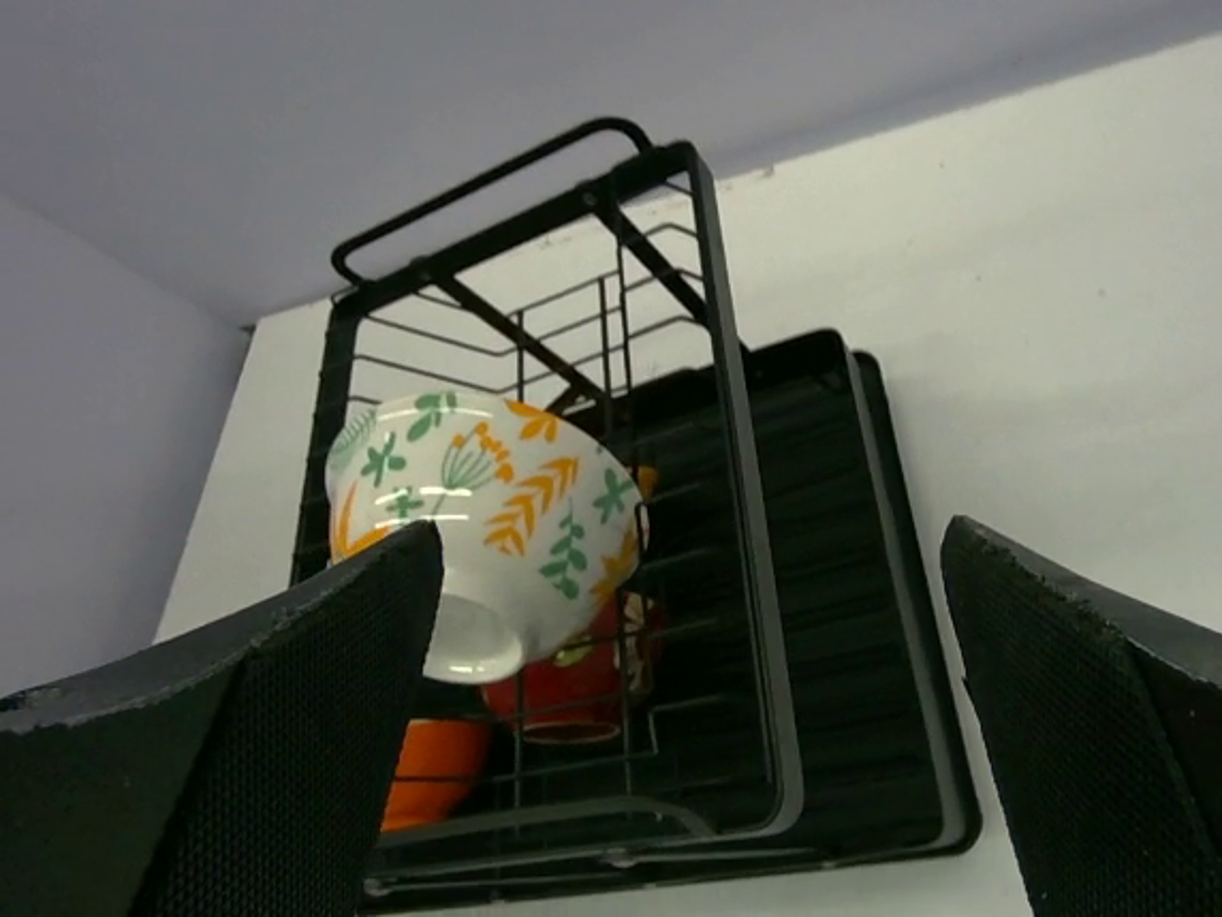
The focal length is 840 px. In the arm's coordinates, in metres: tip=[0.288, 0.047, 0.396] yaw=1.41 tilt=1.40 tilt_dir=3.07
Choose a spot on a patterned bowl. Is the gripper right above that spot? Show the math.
Patterned bowl: pixel (528, 501)
Where the gripper would land: (1030, 758)
Offset right in the picture ≈ -0.093 m
Offset up in the picture ≈ 0.047 m
Picture right, in the arm's axes = (cos(yaw), sin(yaw)) = (cos(1.41), sin(1.41)) = (0.160, 0.987)
Picture up, in the arm's axes = (-sin(yaw), cos(yaw)) = (-0.987, 0.160)
Move = offset right × picture right + offset up × picture up = -0.093 × (0.160, 0.987) + 0.047 × (-0.987, 0.160) = (-0.061, -0.084) m
Target = tip + move = (0.288, 0.047) + (-0.061, -0.084) = (0.227, -0.037) m
Length of the move = √((-0.061)² + (-0.084)²) = 0.104 m
Lined up (within 0.02 m)? 0.104 ≥ 0.02, so no
